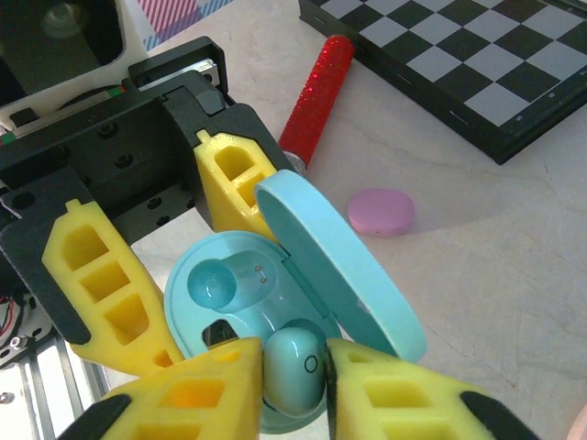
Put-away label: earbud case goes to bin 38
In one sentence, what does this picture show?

Yellow robot gripper fingers are working with a light blue earbud and its open case on a pale surface, with a checkered board, a red glittery tube and a pink rounded object nearby.

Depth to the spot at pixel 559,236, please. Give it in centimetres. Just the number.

30.6

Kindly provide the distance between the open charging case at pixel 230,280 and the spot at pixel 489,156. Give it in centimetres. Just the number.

33.6

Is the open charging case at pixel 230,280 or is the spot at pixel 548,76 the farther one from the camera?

spot at pixel 548,76

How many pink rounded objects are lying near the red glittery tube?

Just one

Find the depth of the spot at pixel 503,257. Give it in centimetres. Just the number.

30.7

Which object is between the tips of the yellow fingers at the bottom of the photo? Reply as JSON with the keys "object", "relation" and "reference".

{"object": "light blue earbud", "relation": "between", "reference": "yellow finger tips at the bottom"}

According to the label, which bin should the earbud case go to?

The earbud case should go to bin 38.

